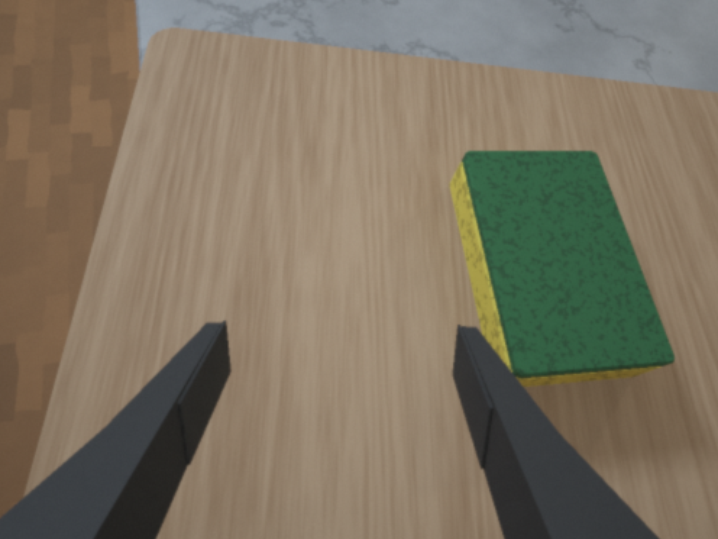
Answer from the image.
the sponge at pixel column 555, row 268 z distance from camera	21.4cm
distance from camera to the spot at pixel column 219, row 29	28.8cm
dist the spot at pixel column 162, row 105 to the sponge at pixel column 555, row 268	21.5cm
3D distance between the spot at pixel column 504, row 93 and the spot at pixel column 427, row 522	24.1cm
the spot at pixel column 401, row 297 depth value	22.8cm
measured depth of the spot at pixel column 427, row 522	18.9cm
Euclidean distance the spot at pixel column 401, row 297 to the spot at pixel column 32, row 238	129.1cm
the spot at pixel column 598, row 458 depth	20.8cm
